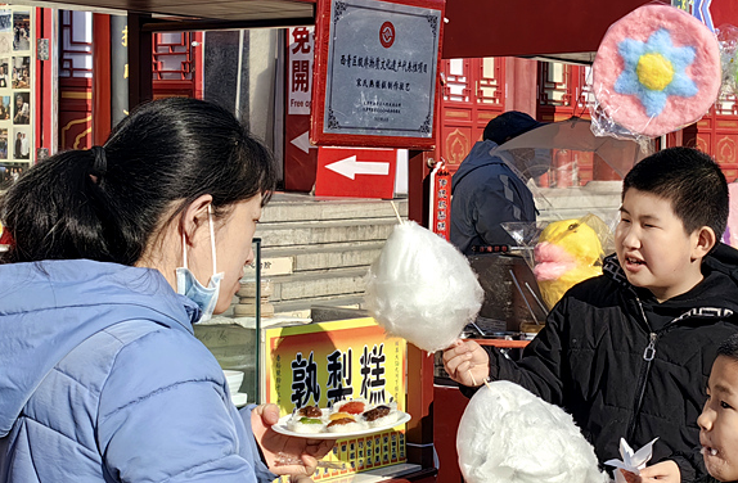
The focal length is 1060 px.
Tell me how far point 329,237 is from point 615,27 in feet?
19.3

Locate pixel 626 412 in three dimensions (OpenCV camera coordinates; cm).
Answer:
(62, 41, 251)

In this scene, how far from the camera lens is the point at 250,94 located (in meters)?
11.6

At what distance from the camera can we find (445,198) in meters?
3.62

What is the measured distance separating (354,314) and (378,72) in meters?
0.91

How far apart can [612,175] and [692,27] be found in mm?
1449

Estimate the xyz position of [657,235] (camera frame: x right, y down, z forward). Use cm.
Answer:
(69, -1, 252)

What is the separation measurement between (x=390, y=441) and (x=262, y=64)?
847cm

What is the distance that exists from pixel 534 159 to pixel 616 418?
2.85 metres

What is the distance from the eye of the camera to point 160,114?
1537mm

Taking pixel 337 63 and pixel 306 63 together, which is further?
pixel 306 63

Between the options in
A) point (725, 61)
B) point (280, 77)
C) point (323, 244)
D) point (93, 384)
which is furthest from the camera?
point (280, 77)

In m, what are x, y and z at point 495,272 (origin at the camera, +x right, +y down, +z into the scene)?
(0.53, 0.13, 4.45)

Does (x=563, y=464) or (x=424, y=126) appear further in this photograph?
(x=424, y=126)

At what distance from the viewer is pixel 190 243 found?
1.57 meters

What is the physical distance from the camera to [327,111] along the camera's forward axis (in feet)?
10.1

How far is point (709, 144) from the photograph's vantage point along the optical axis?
14290 millimetres

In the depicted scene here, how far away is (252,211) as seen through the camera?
1628mm

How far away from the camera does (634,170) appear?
261cm

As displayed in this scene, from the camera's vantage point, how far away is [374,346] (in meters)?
3.61

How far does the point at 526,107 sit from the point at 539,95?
39cm

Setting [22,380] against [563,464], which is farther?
[563,464]

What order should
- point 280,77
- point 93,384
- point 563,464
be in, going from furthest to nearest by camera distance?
point 280,77
point 563,464
point 93,384
